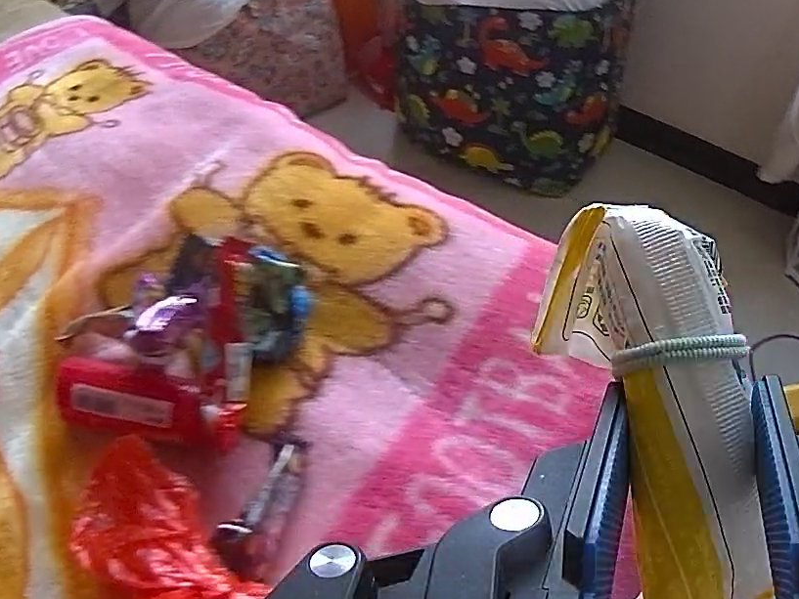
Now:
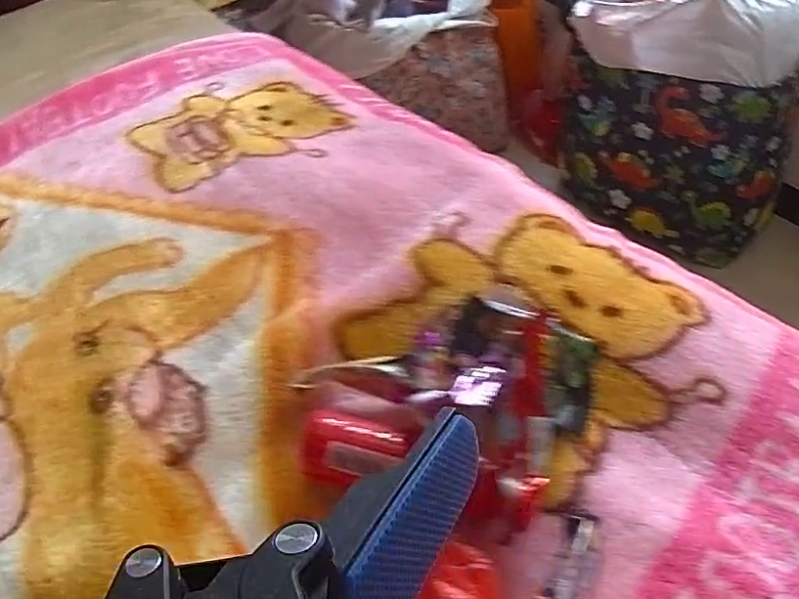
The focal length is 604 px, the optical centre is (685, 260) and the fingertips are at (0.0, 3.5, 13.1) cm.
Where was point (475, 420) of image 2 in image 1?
[185, 350]
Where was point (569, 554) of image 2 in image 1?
[267, 478]
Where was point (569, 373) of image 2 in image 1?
[274, 299]
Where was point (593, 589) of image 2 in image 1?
[293, 513]
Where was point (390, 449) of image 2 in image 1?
[116, 386]
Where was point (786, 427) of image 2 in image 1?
[517, 343]
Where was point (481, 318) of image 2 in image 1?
[197, 254]
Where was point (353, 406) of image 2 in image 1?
[106, 353]
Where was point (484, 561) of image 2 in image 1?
[184, 485]
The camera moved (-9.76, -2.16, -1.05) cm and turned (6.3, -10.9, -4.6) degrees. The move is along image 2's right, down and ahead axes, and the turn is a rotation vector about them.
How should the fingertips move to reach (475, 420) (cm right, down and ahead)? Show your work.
Match in image 1: (185, 350)
Lens distortion: too large to triangulate
Estimated depth: about 24.6 cm
Right of the camera: about -9.2 cm
Down from the camera: about 7.0 cm
Offset = (right, down, depth) - fingertips = (-9.2, 7.0, 24.6) - (0.0, 3.5, 13.1) = (-9.2, 3.5, 11.5) cm
Would the fingertips close on that exact spot? no
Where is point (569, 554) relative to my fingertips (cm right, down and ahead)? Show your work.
Match in image 1: (267, 478)
Lens distortion: too large to triangulate
Estimated depth: about 23.3 cm
Right of the camera: about -5.0 cm
Down from the camera: about 12.6 cm
Offset = (right, down, depth) - fingertips = (-5.0, 12.6, 23.3) - (0.0, 3.5, 13.1) = (-5.0, 9.1, 10.2) cm
Would the fingertips close on that exact spot? no
